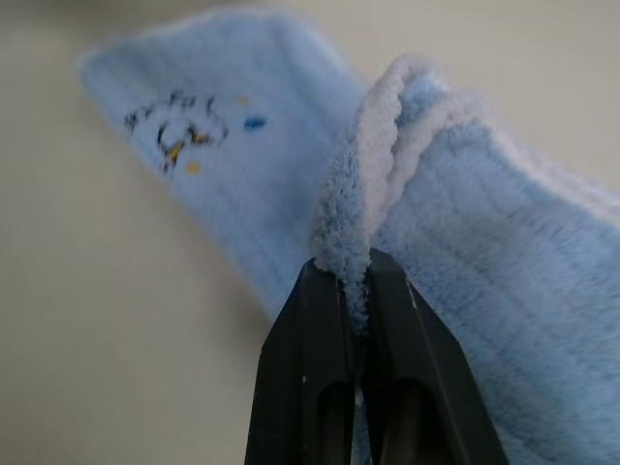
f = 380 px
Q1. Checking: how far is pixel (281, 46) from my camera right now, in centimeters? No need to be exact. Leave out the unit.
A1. 19

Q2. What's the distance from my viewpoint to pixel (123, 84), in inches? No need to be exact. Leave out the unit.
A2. 7

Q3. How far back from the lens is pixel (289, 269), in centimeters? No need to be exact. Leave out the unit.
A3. 11

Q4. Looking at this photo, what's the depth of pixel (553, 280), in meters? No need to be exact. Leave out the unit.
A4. 0.10

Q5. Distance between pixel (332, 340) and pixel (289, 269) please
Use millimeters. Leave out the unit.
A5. 48

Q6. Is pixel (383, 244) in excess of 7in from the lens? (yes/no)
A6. no

